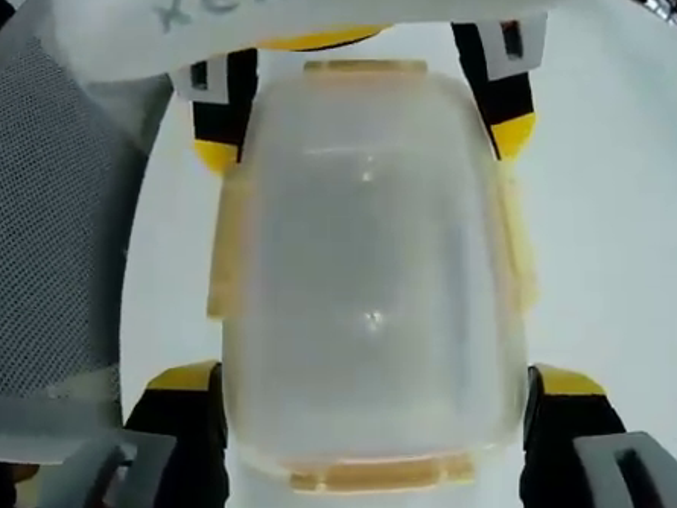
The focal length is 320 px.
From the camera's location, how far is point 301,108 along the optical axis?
0.141m

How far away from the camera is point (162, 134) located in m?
0.226

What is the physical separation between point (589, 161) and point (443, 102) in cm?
16.5

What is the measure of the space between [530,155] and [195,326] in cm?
25.6

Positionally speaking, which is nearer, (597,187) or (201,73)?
(201,73)

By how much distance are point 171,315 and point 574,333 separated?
0.840 feet

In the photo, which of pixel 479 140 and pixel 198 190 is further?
pixel 198 190

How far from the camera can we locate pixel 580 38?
0.246 m

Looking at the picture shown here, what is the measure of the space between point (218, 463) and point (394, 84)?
167 mm

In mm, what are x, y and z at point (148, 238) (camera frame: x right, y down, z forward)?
(-135, -8, 200)

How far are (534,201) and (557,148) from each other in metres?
0.060

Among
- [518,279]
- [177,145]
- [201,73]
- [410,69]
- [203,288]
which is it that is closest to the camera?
[201,73]

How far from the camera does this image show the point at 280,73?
234 mm

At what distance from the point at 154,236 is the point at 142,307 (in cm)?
5.0

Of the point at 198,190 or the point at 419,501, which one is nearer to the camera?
the point at 419,501

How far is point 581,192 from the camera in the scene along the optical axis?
18.8 centimetres

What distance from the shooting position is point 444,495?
142mm

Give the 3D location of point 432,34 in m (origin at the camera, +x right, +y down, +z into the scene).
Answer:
(0.085, -0.206, 0.242)

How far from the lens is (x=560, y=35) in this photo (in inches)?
9.68

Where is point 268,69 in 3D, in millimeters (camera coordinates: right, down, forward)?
(-63, -154, 237)

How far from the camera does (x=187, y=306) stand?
18.4cm

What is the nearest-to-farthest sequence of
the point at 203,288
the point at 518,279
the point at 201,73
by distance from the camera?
the point at 201,73, the point at 518,279, the point at 203,288

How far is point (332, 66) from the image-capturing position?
0.470ft
